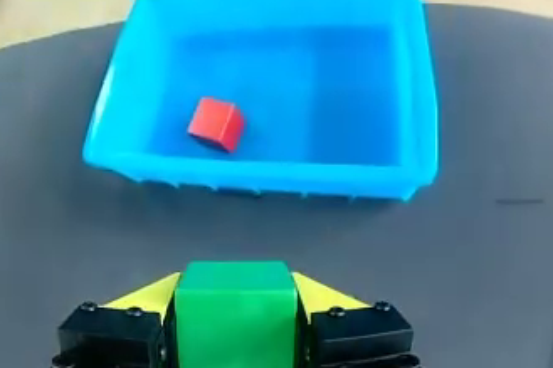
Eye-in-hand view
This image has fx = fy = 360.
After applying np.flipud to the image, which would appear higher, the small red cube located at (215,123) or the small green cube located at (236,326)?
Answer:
the small green cube
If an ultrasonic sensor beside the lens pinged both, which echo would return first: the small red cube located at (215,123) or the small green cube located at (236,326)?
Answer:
the small green cube
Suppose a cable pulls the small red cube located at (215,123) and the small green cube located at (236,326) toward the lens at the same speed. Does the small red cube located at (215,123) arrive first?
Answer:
no
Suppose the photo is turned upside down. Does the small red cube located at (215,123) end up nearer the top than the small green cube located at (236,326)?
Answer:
no
